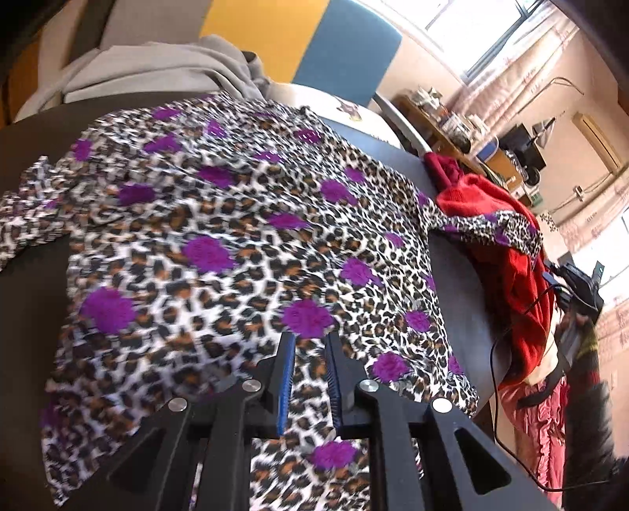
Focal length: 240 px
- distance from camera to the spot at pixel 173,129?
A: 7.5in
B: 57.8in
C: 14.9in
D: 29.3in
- A
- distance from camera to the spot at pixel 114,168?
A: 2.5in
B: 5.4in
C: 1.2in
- B
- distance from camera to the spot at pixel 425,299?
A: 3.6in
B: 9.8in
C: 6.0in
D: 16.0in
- B
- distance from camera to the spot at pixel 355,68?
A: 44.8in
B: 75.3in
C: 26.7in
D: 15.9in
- C
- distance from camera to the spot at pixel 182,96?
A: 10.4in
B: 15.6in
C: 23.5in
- A
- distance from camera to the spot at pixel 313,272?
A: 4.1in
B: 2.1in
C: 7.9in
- C
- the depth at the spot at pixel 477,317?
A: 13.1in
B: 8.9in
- A
